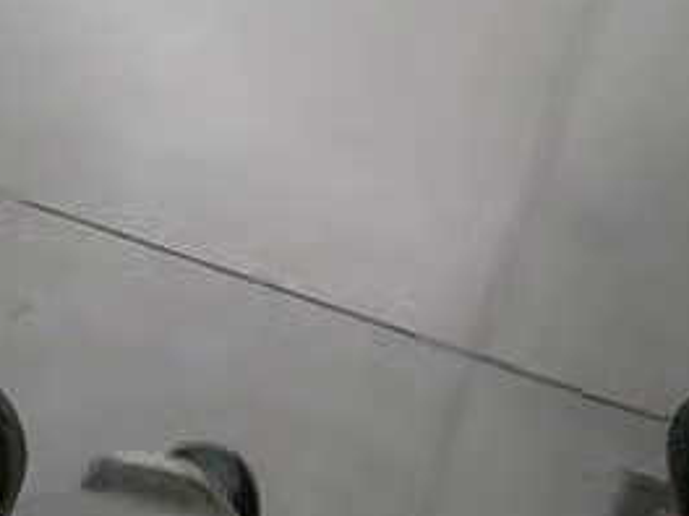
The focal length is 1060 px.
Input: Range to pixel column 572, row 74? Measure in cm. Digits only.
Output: 66.4
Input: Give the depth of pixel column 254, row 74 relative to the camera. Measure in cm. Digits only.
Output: 65.1
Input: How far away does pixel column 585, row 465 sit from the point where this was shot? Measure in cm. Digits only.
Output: 65.0
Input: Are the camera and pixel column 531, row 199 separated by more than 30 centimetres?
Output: Yes.
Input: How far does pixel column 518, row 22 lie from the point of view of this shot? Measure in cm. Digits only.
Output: 66.5
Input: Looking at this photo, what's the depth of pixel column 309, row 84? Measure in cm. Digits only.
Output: 65.3
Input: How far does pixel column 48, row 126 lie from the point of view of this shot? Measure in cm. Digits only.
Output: 64.1
